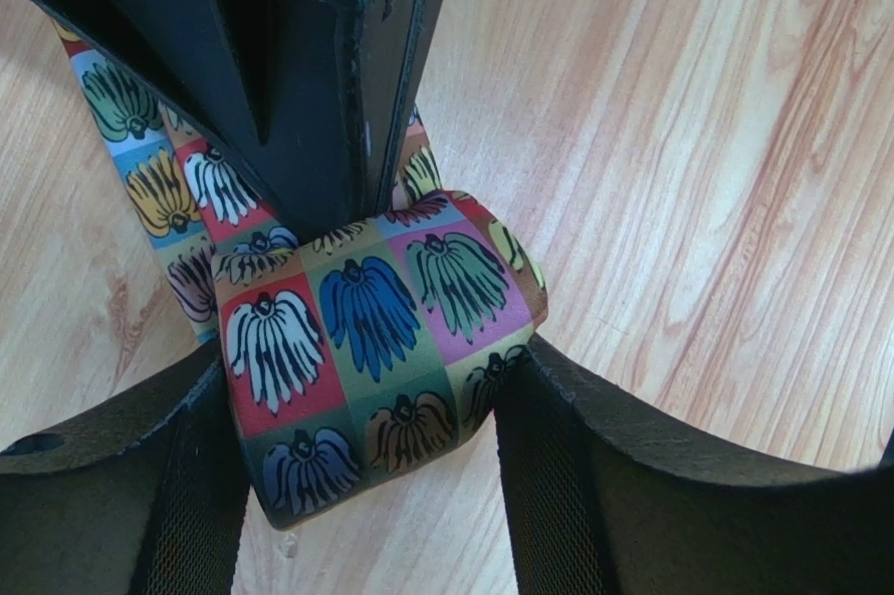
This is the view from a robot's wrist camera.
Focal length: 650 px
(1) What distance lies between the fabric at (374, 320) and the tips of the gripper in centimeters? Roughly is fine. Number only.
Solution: 4
